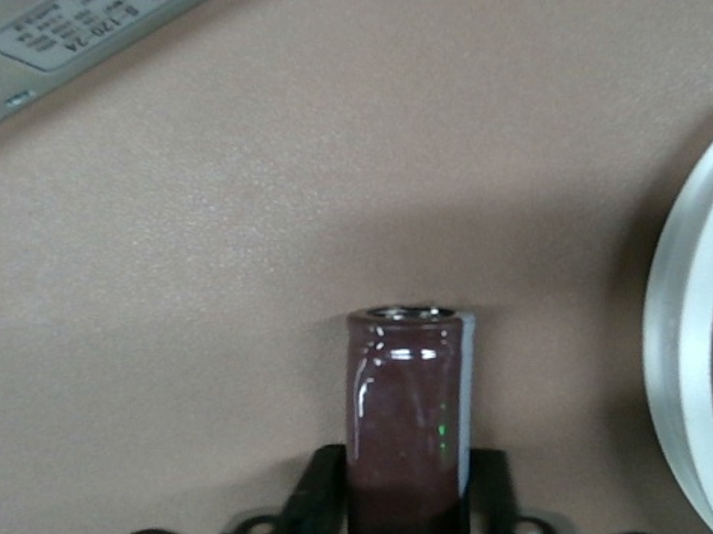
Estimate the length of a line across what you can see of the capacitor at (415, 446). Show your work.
Real span ≈ 2.9 cm
Endpoints: (346, 445), (469, 448)
Apparent span = √((469 - 346)² + (448 - 445)²) = 123 px
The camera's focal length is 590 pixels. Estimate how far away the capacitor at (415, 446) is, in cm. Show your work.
Depth = focal length × real span / apparent span = 590 × 2.9 / 123 = 13.9 cm
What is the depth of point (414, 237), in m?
0.153
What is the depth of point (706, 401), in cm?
13.2
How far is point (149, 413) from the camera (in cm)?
15.6
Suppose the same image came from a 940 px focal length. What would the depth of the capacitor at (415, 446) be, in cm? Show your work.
Depth = focal length × real span / apparent span = 940 × 2.9 / 123 = 22.2 cm
